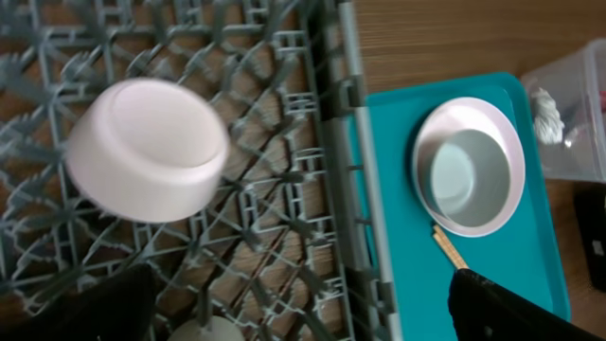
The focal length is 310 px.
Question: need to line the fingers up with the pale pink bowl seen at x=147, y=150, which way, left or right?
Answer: Left

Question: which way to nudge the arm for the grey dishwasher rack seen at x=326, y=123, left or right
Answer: Right

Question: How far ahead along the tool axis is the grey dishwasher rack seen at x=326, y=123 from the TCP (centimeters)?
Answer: 25.0 cm

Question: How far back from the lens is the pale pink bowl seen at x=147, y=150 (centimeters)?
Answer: 21.8 cm

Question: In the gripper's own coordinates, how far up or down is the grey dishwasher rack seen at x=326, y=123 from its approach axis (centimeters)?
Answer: 2.8 cm down

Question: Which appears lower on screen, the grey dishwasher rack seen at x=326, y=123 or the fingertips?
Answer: The fingertips

